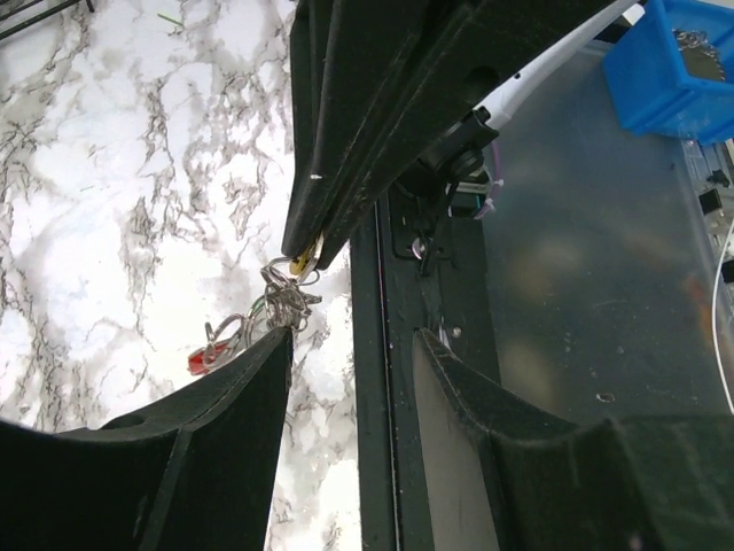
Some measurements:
point (352, 432) depth (from camera) - 42cm
point (588, 216) depth (from camera) - 59cm
point (621, 326) distance to camera - 55cm
point (159, 62) camera depth - 49cm
more distant: point (321, 400) or point (422, 41) - Point (321, 400)
